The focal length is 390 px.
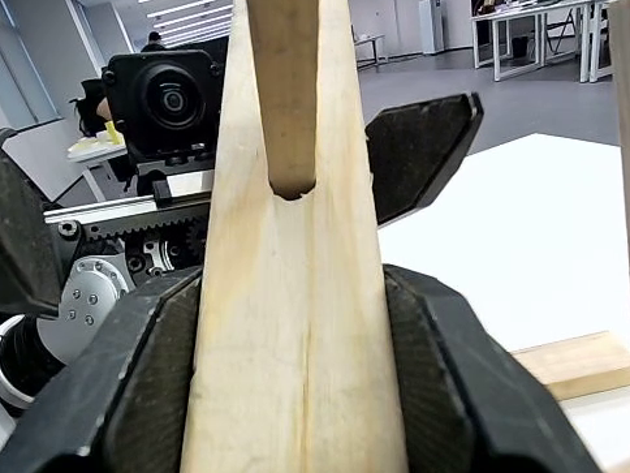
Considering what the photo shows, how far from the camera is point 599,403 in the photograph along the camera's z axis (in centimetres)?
27.7

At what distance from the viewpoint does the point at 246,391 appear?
0.072 meters

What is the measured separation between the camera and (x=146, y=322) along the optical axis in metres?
0.067

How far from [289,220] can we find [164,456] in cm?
5.2

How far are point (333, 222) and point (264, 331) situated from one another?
0.093 ft

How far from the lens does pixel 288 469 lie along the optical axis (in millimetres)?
67

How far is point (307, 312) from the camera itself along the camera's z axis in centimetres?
7.9

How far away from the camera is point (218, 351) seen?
0.075m

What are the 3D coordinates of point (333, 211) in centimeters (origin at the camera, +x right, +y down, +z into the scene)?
(0.4, -0.5, 8.9)

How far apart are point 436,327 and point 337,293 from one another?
0.070 ft

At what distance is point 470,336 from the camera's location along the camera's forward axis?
6.6cm

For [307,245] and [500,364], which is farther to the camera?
[307,245]

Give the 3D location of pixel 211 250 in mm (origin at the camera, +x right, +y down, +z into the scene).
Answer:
(-23, 3, 87)

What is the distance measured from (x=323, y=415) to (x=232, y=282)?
0.105 ft

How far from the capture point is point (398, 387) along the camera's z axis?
0.076 m

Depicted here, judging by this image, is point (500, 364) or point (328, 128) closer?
point (500, 364)

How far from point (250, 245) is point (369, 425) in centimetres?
4.3

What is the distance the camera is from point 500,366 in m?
0.062

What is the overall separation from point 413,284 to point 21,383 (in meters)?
0.306

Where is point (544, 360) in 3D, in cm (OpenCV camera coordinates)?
(17.0, 9.2, 29.8)
